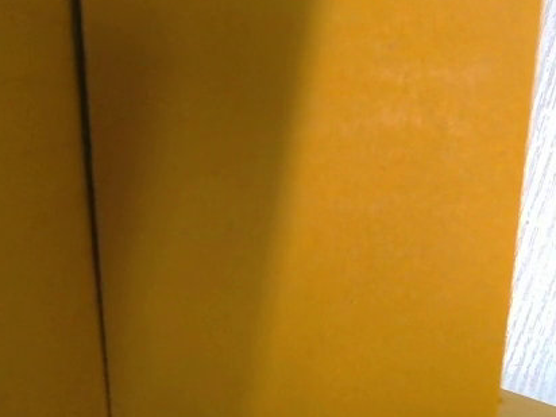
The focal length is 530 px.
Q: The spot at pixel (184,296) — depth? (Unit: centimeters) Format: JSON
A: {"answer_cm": 5.2}
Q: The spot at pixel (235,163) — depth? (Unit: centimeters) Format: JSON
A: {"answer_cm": 4.9}
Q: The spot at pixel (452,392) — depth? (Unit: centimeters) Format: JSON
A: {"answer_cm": 5.3}
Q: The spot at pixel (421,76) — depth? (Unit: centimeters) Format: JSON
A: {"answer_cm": 4.7}
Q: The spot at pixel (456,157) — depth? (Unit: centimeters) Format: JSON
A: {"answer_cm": 4.9}
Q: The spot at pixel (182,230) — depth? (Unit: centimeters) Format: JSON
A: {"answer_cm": 5.0}
